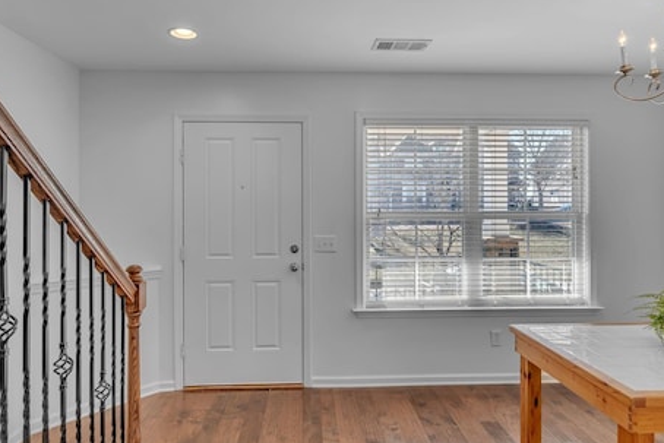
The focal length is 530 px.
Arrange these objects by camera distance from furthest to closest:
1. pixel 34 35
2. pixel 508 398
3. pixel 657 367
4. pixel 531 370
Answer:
1. pixel 508 398
2. pixel 34 35
3. pixel 531 370
4. pixel 657 367

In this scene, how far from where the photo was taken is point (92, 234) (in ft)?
5.91

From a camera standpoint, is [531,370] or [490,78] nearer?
[531,370]

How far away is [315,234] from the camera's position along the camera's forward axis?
3957 millimetres

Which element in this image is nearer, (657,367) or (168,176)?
(657,367)

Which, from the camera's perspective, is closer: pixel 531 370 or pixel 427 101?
pixel 531 370

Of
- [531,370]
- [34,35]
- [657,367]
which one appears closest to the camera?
[657,367]

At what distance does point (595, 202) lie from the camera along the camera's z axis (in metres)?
4.11

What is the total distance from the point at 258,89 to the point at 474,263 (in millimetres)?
2098

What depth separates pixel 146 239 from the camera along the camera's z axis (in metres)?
3.85

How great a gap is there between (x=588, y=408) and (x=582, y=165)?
70.3 inches

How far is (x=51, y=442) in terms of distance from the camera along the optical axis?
3.00 m

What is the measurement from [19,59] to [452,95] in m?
2.91

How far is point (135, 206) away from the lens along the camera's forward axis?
3.84m

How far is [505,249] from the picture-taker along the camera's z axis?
409 cm

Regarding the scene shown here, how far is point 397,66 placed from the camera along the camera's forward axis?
3.78 meters

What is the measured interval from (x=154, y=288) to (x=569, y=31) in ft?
10.5

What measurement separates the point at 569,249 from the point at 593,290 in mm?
350

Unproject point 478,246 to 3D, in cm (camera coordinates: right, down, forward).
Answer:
(112, 19, 406)

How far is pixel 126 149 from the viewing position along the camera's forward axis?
383cm

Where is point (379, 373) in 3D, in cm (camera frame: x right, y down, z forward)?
(36, 114, 398)

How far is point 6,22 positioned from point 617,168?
13.9 feet

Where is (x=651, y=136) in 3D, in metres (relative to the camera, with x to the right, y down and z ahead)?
(2.45, -0.65, 4.13)
